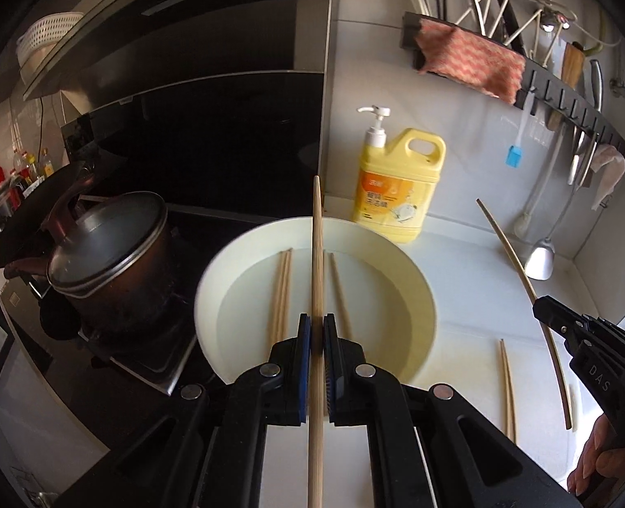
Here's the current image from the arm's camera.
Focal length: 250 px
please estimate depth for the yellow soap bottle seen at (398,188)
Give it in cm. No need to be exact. 39cm.
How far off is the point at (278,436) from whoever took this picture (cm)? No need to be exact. 23cm.
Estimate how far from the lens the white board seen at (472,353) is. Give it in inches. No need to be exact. 11in.
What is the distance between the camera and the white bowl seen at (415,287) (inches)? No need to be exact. 13in.
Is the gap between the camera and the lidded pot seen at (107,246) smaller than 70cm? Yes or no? Yes.
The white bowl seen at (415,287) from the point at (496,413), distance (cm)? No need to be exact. 22cm.
